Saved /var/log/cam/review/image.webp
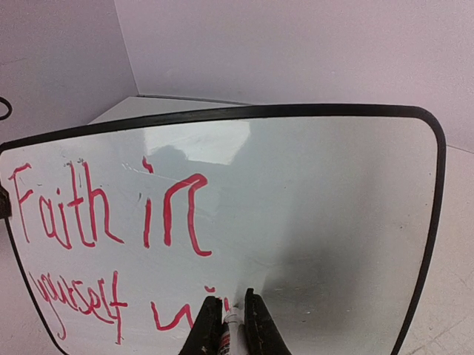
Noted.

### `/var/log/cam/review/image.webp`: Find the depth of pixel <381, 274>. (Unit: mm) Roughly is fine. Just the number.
108

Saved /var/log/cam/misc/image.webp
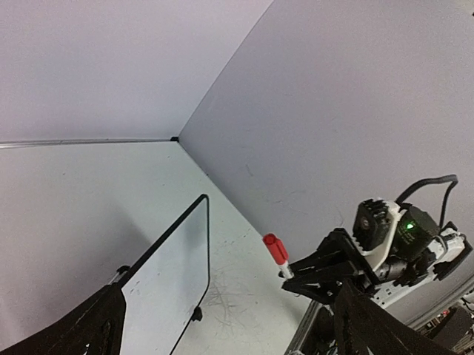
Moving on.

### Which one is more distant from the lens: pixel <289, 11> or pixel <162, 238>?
pixel <289, 11>

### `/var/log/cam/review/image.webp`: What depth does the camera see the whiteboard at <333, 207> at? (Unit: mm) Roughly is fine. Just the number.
106

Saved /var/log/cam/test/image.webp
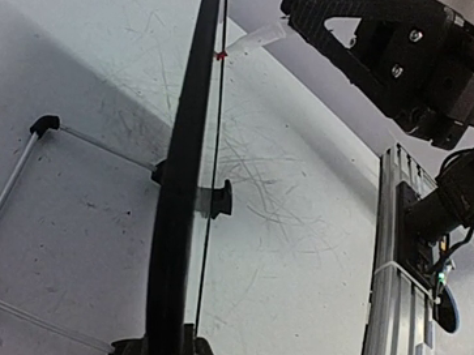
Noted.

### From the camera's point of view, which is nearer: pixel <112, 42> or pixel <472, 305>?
pixel <112, 42>

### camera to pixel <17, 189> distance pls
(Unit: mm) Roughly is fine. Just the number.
273

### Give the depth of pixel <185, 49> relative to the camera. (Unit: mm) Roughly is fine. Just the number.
537

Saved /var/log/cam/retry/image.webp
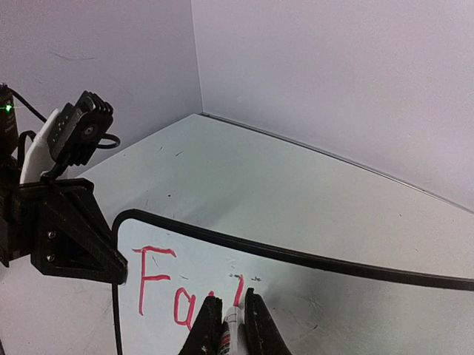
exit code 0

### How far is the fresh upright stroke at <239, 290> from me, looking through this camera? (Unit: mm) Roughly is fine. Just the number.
128

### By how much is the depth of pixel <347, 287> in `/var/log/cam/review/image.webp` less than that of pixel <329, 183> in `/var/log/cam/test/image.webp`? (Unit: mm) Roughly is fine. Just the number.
454

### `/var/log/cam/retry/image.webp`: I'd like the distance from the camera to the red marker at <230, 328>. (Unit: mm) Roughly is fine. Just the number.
82

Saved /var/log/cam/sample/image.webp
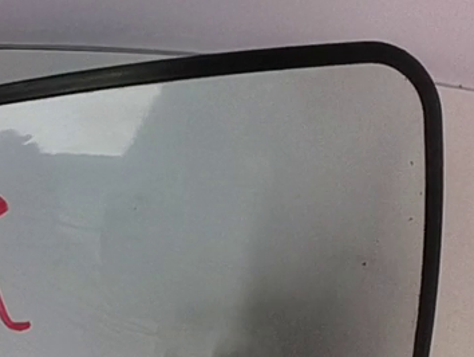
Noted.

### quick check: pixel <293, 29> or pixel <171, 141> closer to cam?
pixel <171, 141>

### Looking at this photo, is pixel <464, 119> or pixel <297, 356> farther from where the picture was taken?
pixel <464, 119>

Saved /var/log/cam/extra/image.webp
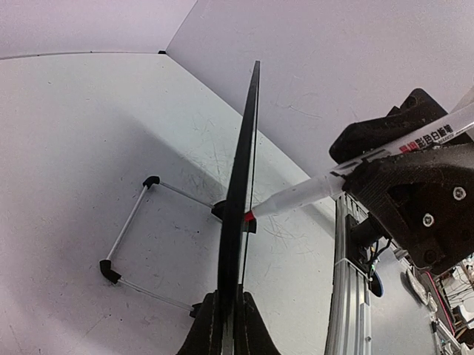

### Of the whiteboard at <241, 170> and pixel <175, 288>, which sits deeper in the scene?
pixel <175, 288>

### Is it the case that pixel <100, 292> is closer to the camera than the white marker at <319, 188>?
No

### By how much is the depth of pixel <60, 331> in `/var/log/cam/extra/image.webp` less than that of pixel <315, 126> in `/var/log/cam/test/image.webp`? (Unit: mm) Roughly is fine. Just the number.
496

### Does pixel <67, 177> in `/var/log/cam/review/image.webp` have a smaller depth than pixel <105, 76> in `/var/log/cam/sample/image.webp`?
No

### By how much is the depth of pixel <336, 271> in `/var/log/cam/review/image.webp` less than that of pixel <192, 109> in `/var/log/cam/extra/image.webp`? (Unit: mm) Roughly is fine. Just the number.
453

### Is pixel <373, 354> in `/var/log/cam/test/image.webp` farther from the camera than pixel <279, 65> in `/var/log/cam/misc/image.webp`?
No

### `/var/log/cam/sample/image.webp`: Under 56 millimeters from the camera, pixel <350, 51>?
No

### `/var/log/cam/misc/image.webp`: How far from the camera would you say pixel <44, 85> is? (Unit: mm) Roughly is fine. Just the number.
425

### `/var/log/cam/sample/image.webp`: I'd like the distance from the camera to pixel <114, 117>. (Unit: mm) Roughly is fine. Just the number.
108

